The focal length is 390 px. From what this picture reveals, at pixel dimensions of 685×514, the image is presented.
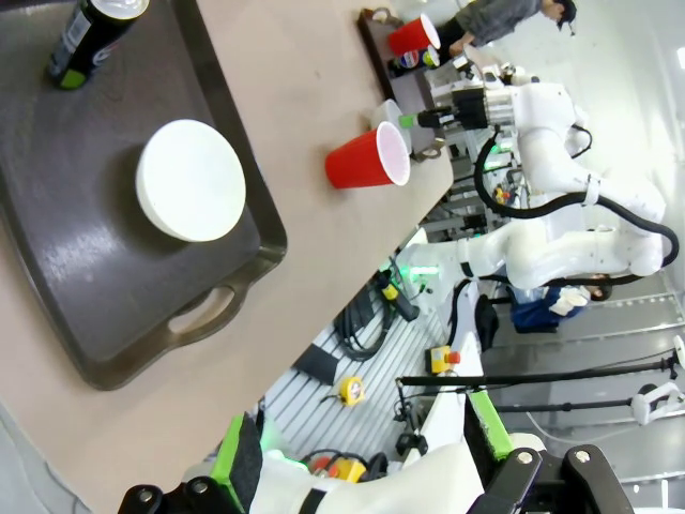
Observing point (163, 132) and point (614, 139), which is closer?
point (163, 132)

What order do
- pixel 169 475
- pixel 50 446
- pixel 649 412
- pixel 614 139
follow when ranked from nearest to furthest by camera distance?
1. pixel 50 446
2. pixel 169 475
3. pixel 649 412
4. pixel 614 139

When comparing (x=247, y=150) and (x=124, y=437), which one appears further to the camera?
(x=247, y=150)

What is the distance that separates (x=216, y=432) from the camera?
36.7cm

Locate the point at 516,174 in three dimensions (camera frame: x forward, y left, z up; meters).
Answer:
(2.821, -1.383, 0.705)

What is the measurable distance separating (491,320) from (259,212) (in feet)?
8.464

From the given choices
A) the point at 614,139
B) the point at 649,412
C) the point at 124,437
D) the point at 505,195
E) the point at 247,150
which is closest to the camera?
the point at 124,437

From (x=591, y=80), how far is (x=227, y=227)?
4.871 m

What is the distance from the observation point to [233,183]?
1.184ft

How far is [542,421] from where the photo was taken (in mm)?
3146

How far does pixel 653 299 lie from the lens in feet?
11.275

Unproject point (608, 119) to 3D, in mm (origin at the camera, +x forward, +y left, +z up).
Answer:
(3638, -3174, 1711)

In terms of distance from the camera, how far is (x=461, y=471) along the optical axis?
0.368 m

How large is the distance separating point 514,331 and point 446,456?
4160 millimetres

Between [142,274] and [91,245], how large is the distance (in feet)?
0.189

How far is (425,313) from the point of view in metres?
1.166

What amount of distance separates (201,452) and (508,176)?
2.887 metres

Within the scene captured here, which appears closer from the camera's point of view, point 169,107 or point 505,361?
point 169,107

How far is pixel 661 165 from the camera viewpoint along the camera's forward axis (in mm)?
3386

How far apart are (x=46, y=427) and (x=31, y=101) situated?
0.270 m

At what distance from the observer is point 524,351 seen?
158.61 inches

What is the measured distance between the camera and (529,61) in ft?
12.619

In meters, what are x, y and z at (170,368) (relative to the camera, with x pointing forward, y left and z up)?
(0.337, 0.164, -0.101)
